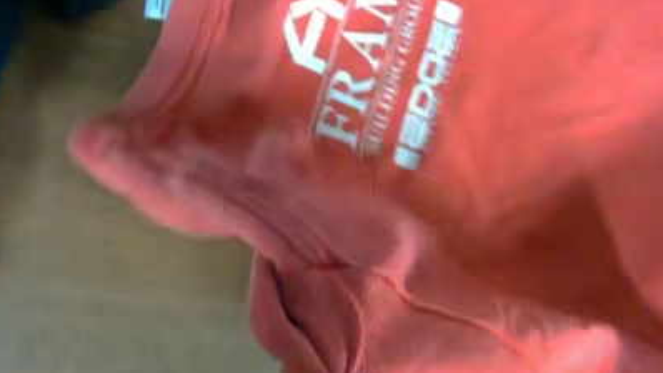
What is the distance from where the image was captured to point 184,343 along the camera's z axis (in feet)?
0.890

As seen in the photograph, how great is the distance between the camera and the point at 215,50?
0.272 meters

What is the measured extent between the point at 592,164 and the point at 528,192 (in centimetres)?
5.2

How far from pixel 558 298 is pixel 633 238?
71mm

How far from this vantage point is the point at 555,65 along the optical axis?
0.339 m

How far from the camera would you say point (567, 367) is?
333 mm

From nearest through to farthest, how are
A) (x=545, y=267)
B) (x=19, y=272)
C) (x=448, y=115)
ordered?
1. (x=19, y=272)
2. (x=448, y=115)
3. (x=545, y=267)

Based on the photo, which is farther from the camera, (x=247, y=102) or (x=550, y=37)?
(x=550, y=37)

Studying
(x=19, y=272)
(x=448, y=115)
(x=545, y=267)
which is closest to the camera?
(x=19, y=272)

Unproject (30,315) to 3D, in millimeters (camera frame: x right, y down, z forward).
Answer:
(-140, 60, 249)

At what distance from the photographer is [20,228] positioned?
0.247 metres

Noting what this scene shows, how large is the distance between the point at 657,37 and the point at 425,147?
0.616 feet

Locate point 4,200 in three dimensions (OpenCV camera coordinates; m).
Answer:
(-0.149, 0.007, 0.244)

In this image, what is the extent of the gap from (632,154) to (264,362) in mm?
274

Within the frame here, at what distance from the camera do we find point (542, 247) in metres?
0.340

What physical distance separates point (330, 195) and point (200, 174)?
0.222ft

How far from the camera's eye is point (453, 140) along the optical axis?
31.8 centimetres

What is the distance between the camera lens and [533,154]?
0.338 m

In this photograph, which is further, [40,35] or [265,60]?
[265,60]

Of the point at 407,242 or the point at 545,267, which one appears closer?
the point at 407,242

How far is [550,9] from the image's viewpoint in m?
0.336

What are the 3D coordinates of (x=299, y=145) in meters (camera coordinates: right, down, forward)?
(-0.017, -0.021, 0.285)

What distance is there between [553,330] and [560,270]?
0.039 meters
